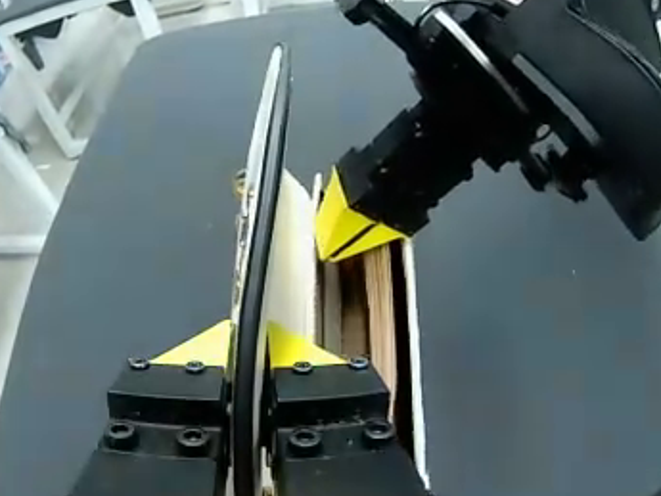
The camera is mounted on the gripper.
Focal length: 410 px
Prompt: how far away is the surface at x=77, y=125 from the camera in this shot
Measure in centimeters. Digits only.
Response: 182.5

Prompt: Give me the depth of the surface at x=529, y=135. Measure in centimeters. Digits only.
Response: 14.4

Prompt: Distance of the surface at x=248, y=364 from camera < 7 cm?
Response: no

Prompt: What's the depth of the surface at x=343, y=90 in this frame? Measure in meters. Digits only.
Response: 0.504

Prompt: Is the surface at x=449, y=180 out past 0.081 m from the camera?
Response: yes

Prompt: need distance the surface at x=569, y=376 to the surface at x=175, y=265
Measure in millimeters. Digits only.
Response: 377

